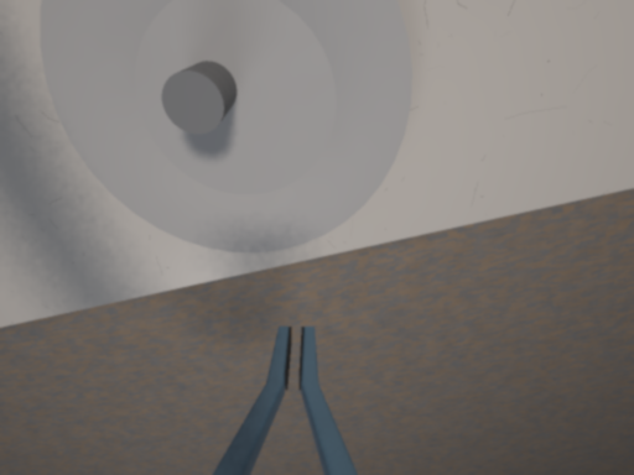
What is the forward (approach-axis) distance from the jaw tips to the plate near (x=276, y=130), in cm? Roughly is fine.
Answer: 18 centimetres
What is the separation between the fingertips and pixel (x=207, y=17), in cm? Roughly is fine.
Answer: 22 centimetres
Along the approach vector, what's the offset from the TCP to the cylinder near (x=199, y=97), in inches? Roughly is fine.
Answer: 5 inches
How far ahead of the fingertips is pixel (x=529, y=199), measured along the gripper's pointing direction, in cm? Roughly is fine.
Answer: 19 centimetres
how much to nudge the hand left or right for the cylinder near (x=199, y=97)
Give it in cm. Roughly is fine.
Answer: left by 6 centimetres
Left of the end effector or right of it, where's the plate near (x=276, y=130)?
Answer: left
